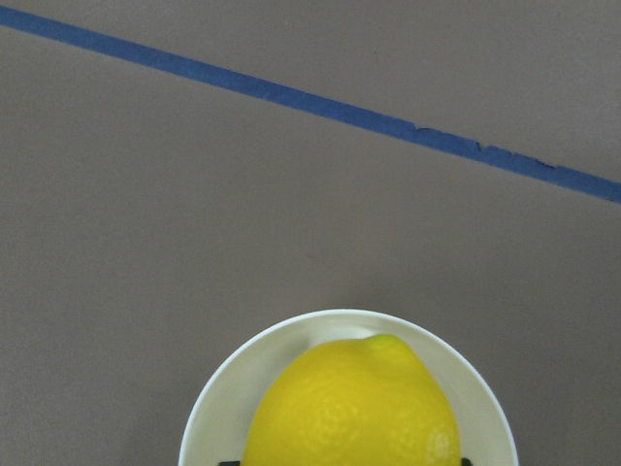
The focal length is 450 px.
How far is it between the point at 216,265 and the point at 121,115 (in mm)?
88

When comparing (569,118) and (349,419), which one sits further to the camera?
(569,118)

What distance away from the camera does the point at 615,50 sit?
22.0cm

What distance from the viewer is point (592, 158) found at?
0.704 ft

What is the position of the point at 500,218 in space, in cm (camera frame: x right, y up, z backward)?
(8.9, 0.8, -21.2)

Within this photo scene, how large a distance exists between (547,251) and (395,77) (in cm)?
11.0

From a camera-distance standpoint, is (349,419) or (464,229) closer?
(349,419)

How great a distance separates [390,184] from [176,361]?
13.0cm

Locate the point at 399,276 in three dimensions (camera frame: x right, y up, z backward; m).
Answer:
(0.041, -0.019, -0.210)

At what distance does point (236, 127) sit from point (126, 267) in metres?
0.09

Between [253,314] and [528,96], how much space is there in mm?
168

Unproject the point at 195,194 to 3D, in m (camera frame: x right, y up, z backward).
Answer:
(-0.055, 0.019, -0.215)

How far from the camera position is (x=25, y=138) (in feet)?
0.72

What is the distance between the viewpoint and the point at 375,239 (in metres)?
0.21

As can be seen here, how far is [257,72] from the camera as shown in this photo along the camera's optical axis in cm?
22.1

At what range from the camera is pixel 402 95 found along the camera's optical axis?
21.9cm

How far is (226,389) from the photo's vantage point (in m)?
0.18

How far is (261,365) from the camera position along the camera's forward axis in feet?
0.62

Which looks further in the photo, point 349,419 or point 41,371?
point 41,371

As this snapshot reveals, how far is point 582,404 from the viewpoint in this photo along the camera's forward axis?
0.661ft

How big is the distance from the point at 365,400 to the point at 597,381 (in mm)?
131
